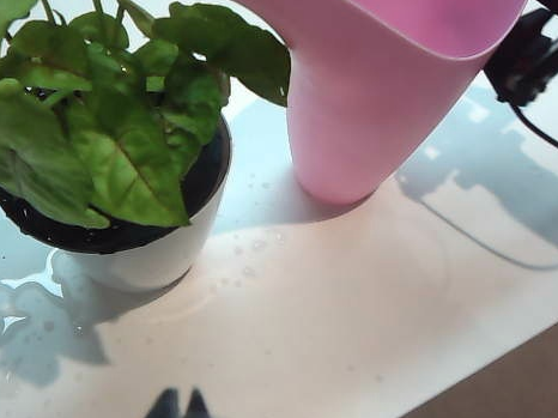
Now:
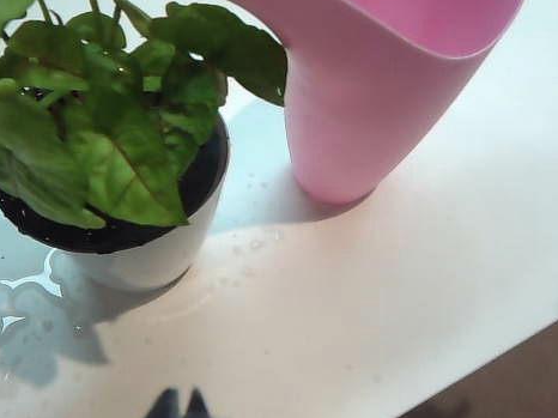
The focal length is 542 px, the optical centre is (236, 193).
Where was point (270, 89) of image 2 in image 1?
[272, 89]
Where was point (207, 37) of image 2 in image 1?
[210, 37]
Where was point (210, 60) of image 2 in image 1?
[212, 60]
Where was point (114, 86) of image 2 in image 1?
[117, 86]
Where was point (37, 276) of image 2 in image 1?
[38, 276]
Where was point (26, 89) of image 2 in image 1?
[29, 89]
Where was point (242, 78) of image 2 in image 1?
[245, 78]
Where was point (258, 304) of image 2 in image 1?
[259, 305]
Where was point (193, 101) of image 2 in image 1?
[195, 101]
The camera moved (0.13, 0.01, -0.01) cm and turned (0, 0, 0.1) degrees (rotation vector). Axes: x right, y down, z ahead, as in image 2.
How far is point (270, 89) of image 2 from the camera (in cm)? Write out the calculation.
Match in image 1: (272, 89)
Lens distortion: small
With the camera's turn undone = (272, 89) rotated by (0, 0, -0.1) degrees = (272, 89)
Parallax in x = 272 - 270 = 2 px, too small to triangulate
Depth by eye ≈ 26.4 cm
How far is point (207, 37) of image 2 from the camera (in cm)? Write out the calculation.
Match in image 1: (210, 37)
Lens distortion: small
With the camera's turn undone = (210, 37) rotated by (0, 0, -0.1) degrees = (210, 37)
Parallax in x = 210 - 207 = 3 px, too small to triangulate
Depth by eye ≈ 25.2 cm
